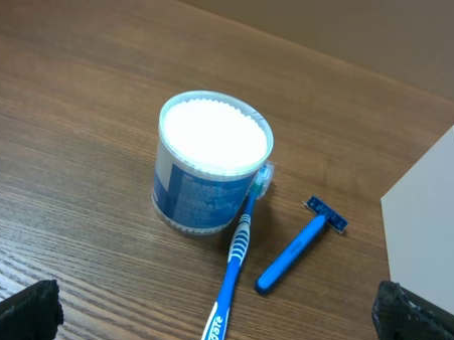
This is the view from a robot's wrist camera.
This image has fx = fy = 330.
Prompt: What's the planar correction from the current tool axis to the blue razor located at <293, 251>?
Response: 6.0 centimeters to the right; 9.4 centimeters down

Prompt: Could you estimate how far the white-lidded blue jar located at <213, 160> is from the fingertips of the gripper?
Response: roughly 13.0 centimeters

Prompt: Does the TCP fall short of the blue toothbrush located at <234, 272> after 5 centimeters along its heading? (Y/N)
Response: Y

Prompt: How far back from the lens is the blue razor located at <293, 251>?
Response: roughly 26.3 centimeters

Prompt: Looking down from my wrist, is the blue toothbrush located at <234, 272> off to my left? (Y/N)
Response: N

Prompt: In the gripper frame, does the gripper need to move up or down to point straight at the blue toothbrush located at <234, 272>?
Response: down

